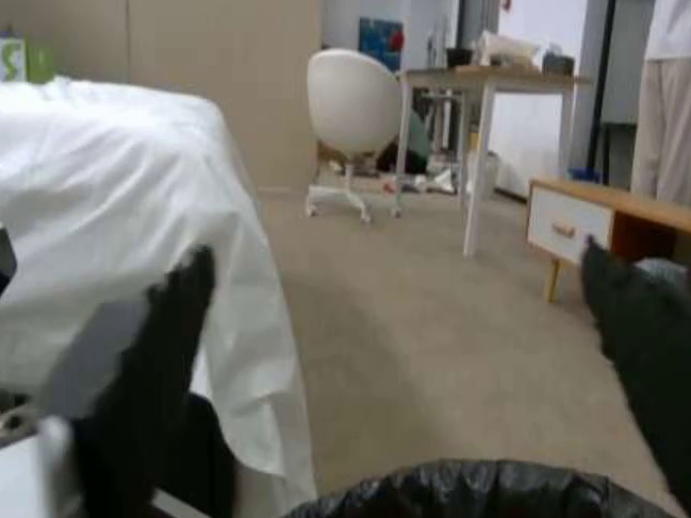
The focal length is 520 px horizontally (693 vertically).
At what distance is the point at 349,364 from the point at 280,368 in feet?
3.211

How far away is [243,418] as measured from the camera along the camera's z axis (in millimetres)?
535

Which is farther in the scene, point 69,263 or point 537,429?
point 537,429

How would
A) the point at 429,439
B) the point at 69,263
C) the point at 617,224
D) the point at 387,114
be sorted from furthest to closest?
the point at 387,114
the point at 617,224
the point at 429,439
the point at 69,263

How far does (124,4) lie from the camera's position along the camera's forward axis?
3.543m

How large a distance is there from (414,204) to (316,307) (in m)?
2.192

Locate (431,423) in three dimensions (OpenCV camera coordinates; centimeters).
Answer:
(21.2, 30.3, 126.0)

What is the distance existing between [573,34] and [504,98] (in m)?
0.756

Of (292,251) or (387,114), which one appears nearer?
(292,251)

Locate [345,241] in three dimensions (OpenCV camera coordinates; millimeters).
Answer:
(2, -71, 2832)

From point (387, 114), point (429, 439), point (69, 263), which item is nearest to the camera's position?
point (69, 263)

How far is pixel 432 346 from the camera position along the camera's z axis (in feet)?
5.492

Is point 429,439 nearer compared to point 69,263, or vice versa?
point 69,263

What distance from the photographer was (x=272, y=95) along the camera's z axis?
12.818 feet

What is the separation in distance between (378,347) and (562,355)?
1.982ft

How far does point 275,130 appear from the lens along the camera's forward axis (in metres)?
3.941

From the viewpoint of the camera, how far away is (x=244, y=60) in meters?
3.816

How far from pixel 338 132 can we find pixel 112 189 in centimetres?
265.6

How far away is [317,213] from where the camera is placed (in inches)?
136.98

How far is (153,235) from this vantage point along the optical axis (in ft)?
1.692

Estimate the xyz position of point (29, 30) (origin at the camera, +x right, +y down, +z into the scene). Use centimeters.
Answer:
(-201.9, -109.7, 339.2)

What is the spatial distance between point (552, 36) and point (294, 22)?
6.597 feet

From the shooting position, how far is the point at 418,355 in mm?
1603
